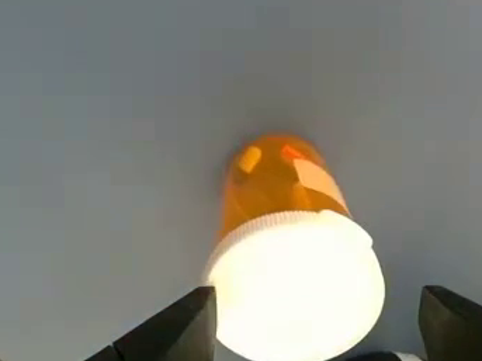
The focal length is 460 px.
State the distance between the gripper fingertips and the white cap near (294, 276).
13 mm

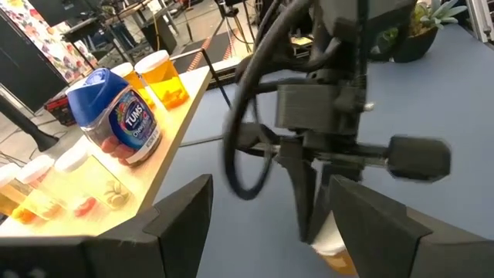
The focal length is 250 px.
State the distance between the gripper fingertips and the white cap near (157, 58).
271 mm

